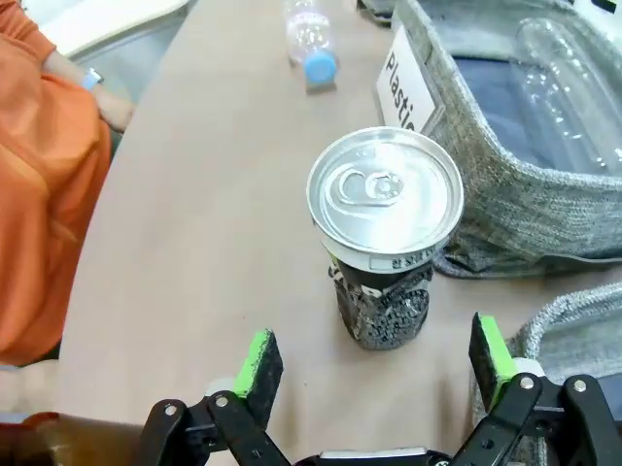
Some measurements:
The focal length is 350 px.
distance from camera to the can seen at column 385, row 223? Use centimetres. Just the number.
11.2
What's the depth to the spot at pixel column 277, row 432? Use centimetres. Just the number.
19.8
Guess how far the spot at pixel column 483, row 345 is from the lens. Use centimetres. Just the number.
11.3
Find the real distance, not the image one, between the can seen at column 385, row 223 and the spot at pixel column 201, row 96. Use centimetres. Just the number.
34.5
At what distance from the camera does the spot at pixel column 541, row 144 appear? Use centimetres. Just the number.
25.9
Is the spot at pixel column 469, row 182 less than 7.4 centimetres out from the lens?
no
